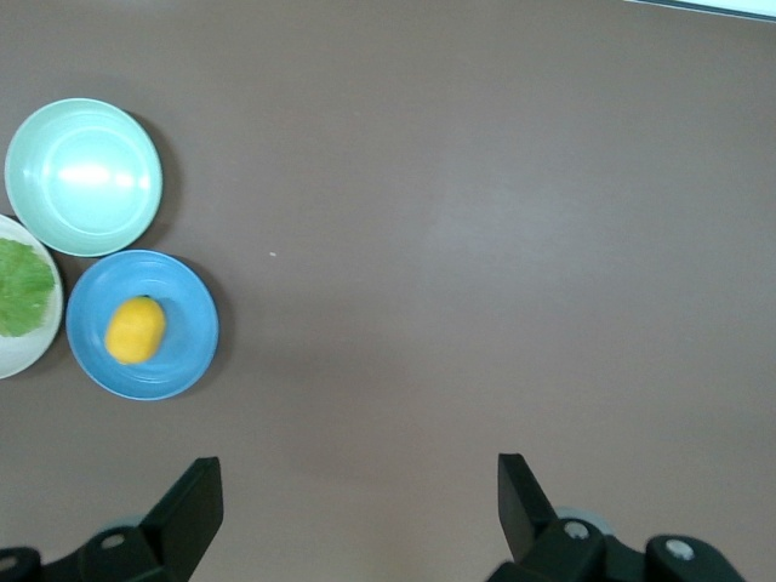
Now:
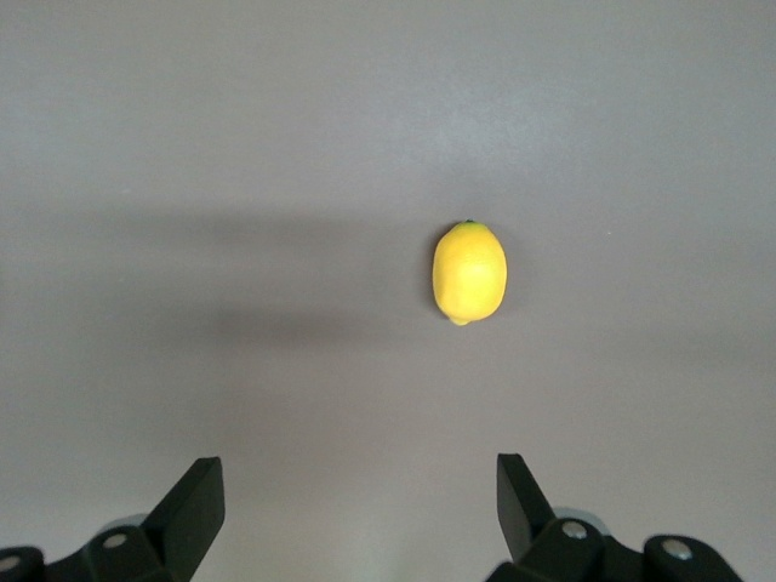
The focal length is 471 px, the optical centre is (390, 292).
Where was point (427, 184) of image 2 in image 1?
[564, 294]
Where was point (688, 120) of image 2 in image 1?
[745, 267]
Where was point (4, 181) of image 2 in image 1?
[284, 265]
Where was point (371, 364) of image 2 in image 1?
[510, 417]
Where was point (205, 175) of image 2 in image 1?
[417, 274]
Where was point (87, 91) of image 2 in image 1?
[352, 215]
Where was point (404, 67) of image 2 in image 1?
[557, 218]
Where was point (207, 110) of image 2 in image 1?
[426, 233]
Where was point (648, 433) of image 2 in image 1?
[715, 495]
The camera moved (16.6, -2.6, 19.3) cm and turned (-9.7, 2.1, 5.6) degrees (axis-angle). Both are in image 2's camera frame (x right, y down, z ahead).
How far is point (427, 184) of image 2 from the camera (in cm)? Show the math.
Match in image 1: (564, 294)
Lens distortion: small
Without the rotation = (564, 294) rotated by (9.7, -2.1, -5.6) degrees = (543, 198)
Parallax in x = 543 - 427 = 116 px
Pixels from centre = 543 - 390 = 153 px
Depth = (focal length * move right - pixels from centre * move ahead) / parallax = (471 * 16.6 - 153 * 19.3) / 116 = (7818.6 - 2952.9) / 116 = 4865.7 / 116 = 41.9 cm
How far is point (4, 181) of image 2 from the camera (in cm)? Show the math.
Match in image 1: (284, 265)
Lens distortion: small
Without the rotation = (284, 265) rotated by (9.7, -2.1, -5.6) degrees = (257, 195)
Parallax in x = 257 - 4 = 253 px
Pixels from centre = 257 - 390 = -133 px
Depth = (focal length * move right - pixels from centre * move ahead) / parallax = (471 * 16.6 - (-133) * 19.3) / 253 = (7818.6 - (-2566.9)) / 253 = 10385.5 / 253 = 41.0 cm
